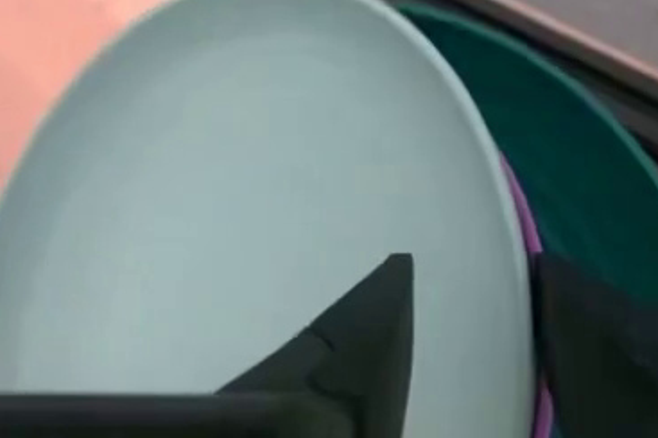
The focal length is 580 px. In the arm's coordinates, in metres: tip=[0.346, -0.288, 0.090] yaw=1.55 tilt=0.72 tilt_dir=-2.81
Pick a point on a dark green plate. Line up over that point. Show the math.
Dark green plate: pixel (610, 191)
Where the gripper would land: (526, 314)
Gap right in the picture ≈ 0.029 m
Gap up in the picture ≈ 0.035 m
Picture right, in the arm's axes = (cos(yaw), sin(yaw)) = (cos(1.55), sin(1.55)) = (0.021, 1.000)
Picture up, in the arm's axes = (-sin(yaw), cos(yaw)) = (-1.000, 0.021)
Move = gap right × picture right + gap up × picture up = 0.029 × (0.021, 1.000) + 0.035 × (-1.000, 0.021) = (-0.034, 0.030) m
Target = tip + move = (0.346, -0.288) + (-0.034, 0.030) = (0.312, -0.258) m
Distance to move = √((-0.034)² + 0.030²) = 0.045 m
Lined up already (within 0.02 m)? 0.045 ≥ 0.02, so no
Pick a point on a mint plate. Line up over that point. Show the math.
Mint plate: pixel (235, 191)
Where the gripper would land: (526, 314)
Gap right in the picture ≈ -0.082 m
Gap up in the picture ≈ 0.035 m
Picture right, in the arm's axes = (cos(yaw), sin(yaw)) = (cos(1.55), sin(1.55)) = (0.021, 1.000)
Picture up, in the arm's axes = (-sin(yaw), cos(yaw)) = (-1.000, 0.021)
Move = gap right × picture right + gap up × picture up = -0.082 × (0.021, 1.000) + 0.035 × (-1.000, 0.021) = (-0.037, -0.081) m
Target = tip + move = (0.346, -0.288) + (-0.037, -0.081) = (0.309, -0.369) m
Distance to move = √((-0.037)² + (-0.081)²) = 0.089 m
Lined up already (within 0.02 m)? 0.089 ≥ 0.02, so no
